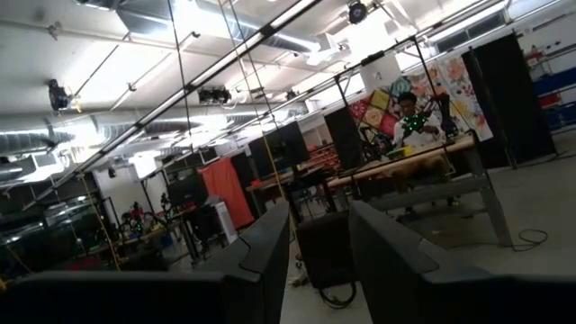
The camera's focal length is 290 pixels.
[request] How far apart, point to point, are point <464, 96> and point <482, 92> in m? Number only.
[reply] 0.21
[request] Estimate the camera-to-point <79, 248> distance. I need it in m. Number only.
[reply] 4.37
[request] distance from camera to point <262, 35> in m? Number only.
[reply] 3.08
